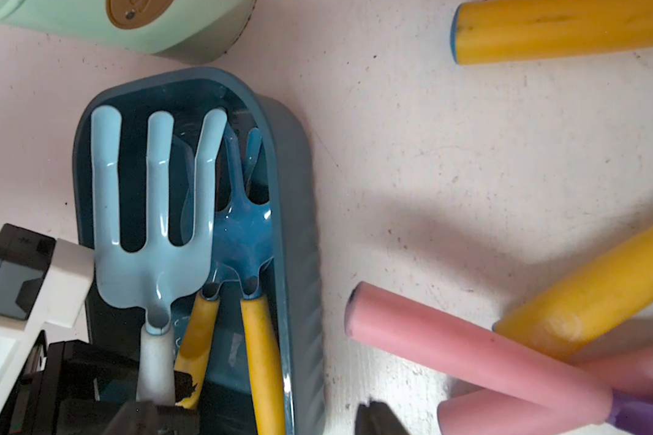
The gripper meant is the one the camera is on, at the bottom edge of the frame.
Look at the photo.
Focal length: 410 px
Prompt: For alignment with the pale blue rake at 157,208, would you move the gripper left or right?
[1] left
[2] right
Response: 1

Prompt: how much further does the gripper need to advance to be level with the pale blue rake at 157,208
[1] 25.2 cm
[2] 14.8 cm
Response: 2

